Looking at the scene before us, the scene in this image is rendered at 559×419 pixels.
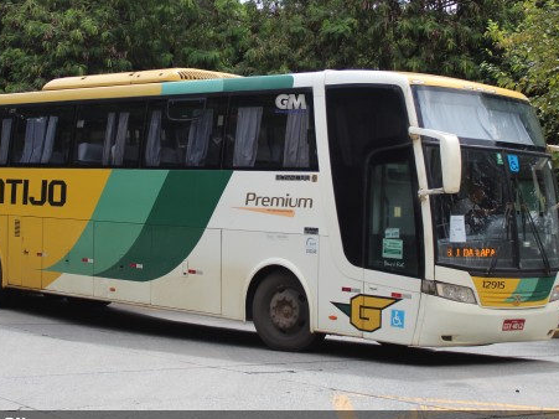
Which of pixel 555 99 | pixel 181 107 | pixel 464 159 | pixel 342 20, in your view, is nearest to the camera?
pixel 464 159

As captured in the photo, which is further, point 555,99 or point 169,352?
point 555,99

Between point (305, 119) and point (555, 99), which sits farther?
point (555, 99)

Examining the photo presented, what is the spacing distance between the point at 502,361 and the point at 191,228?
4.72 meters

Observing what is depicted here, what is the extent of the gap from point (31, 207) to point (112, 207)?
2.20 m

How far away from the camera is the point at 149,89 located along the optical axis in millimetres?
14683

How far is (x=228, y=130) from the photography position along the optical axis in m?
13.5

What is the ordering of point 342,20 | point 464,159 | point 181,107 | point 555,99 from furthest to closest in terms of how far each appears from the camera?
point 342,20 → point 555,99 → point 181,107 → point 464,159

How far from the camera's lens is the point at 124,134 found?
49.1ft

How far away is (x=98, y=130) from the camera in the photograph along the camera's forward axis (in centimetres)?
1543

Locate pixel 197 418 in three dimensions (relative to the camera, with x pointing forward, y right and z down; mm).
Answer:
(8100, -692, 1765)

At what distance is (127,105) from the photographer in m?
15.0

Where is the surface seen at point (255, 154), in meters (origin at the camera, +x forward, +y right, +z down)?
(13.15, -0.32, -0.76)

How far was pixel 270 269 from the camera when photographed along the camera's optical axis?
13107 mm

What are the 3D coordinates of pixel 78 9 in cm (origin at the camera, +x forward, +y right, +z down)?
(2494, -528, -527)

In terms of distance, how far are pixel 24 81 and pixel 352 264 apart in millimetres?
15650

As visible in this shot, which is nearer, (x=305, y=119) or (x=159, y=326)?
(x=305, y=119)

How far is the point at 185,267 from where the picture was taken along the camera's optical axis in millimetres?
14047

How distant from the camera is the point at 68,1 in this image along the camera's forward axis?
2548 centimetres

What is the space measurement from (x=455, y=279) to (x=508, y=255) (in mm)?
857

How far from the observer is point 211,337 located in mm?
14947

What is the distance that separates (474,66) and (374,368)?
13067 mm

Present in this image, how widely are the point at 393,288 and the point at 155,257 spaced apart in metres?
4.30
